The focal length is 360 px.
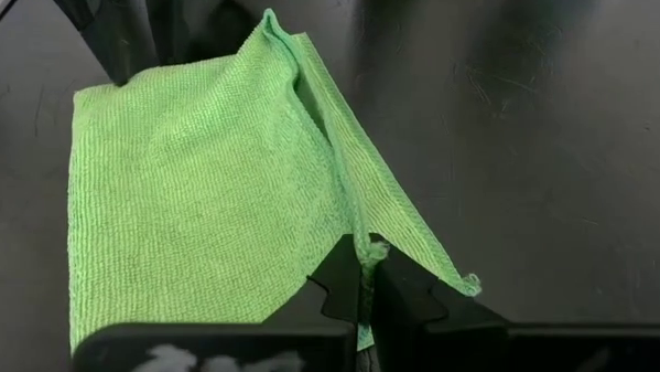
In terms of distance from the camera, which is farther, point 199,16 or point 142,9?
point 199,16

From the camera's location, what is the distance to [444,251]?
163 millimetres

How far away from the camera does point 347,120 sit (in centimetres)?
19.6

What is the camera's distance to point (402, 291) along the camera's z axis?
69mm

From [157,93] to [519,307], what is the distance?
0.703 feet

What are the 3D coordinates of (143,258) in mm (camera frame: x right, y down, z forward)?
(-80, 31, 153)

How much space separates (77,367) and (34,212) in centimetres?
19.7

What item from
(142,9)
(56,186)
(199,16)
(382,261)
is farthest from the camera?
(199,16)

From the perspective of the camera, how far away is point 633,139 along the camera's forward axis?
0.667 ft

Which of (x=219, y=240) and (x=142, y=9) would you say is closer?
(x=219, y=240)

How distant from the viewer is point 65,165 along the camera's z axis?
20.2 centimetres

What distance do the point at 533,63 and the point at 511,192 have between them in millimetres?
107

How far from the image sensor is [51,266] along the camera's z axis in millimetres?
170

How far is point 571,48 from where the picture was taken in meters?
0.245

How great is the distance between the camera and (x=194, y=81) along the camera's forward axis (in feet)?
0.682

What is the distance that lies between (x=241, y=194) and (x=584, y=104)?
20.9 cm

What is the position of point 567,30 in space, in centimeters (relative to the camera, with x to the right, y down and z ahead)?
(16.9, -11.1, 25.5)

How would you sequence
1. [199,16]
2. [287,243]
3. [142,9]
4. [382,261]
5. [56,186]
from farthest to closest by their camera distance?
[199,16]
[142,9]
[56,186]
[287,243]
[382,261]

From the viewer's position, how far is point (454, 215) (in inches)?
7.09

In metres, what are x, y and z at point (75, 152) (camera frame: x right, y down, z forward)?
(-0.129, -0.017, 0.180)

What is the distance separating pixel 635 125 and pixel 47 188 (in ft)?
1.096

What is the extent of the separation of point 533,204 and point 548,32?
0.147 m
